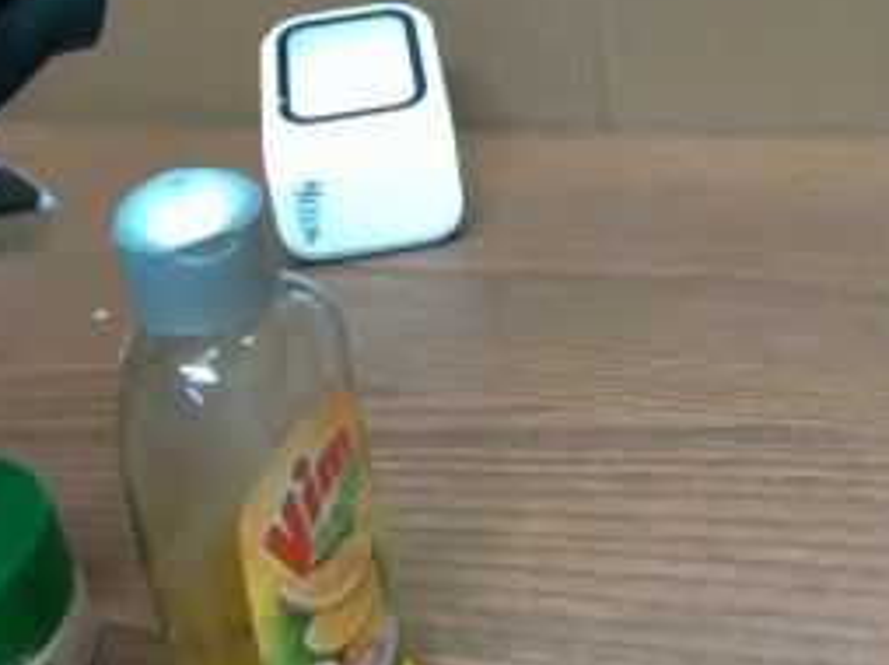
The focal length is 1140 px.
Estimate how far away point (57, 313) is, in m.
0.530
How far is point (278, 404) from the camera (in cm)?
24.0
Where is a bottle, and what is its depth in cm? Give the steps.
Location: (246, 474)
Edge pixels: (136, 518), (368, 465)
Size in pixels = sqrt((368 - 136)**2 + (518 - 465)**2) = 238 px
True size ~ 5.2 cm
Depth = focal length * true size / size in pixels = 1140 * 5.2 / 238 = 24.9 cm
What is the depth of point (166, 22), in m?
0.723
